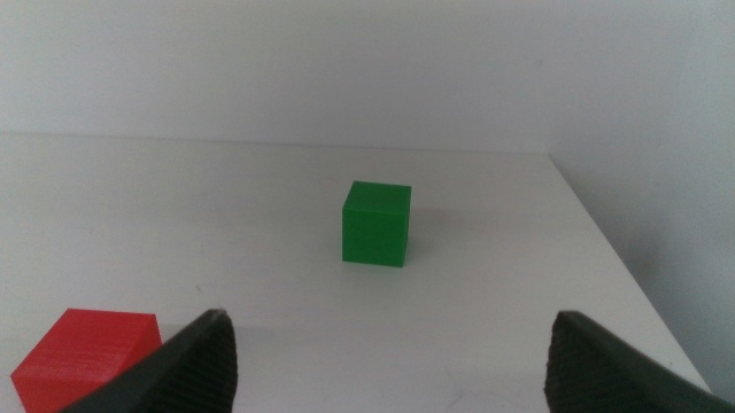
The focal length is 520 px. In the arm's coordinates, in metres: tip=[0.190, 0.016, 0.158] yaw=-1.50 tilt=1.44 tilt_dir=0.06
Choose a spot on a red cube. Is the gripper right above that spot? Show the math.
Red cube: at (86, 358)
Spot straight below the gripper: below the picture
Offset right in the picture ≈ -0.145 m
Offset up in the picture ≈ 0.110 m
Picture right, in the arm's axes = (cos(yaw), sin(yaw)) = (cos(-1.50), sin(-1.50)) = (0.071, -0.997)
Picture up, in the arm's axes = (-sin(yaw), cos(yaw)) = (0.997, 0.071)
Move = offset right * picture right + offset up * picture up = -0.145 * (0.071, -0.997) + 0.110 * (0.997, 0.071) = (0.099, 0.152) m
Goal = tip + move = (0.190, 0.016) + (0.099, 0.152) = (0.289, 0.168) m
Length of the move = sqrt(0.099^2 + 0.152^2) = 0.181 m
Lined up (within 0.02 m)? 0.181 >= 0.02, so no
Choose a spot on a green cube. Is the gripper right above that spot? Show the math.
Green cube: at (378, 224)
Spot straight below the gripper: below the picture
Offset right in the picture ≈ 0.008 m
Offset up in the picture ≈ 0.267 m
Picture right, in the arm's axes = (cos(yaw), sin(yaw)) = (cos(-1.50), sin(-1.50)) = (0.071, -0.997)
Picture up, in the arm's axes = (-sin(yaw), cos(yaw)) = (0.997, 0.071)
Move = offset right * picture right + offset up * picture up = 0.008 * (0.071, -0.997) + 0.267 * (0.997, 0.071) = (0.267, 0.011) m
Goal = tip + move = (0.190, 0.016) + (0.267, 0.011) = (0.457, 0.027) m
Length of the move = sqrt(0.267^2 + 0.011^2) = 0.267 m
Lined up (within 0.02 m)? 0.267 >= 0.02, so no
